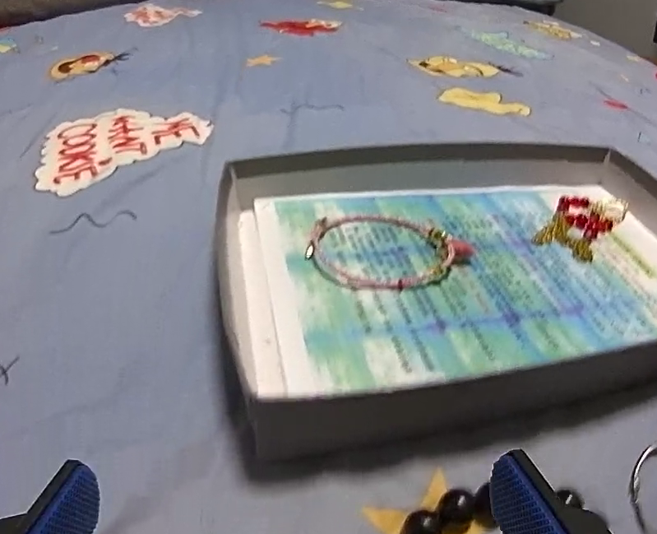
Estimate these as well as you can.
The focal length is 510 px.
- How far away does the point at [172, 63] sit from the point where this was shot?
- Approx. 22.9 in
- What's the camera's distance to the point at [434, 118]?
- Approx. 17.7 in
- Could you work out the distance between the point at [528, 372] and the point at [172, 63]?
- Approx. 22.5 in
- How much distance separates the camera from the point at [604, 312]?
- Approx. 9.8 in
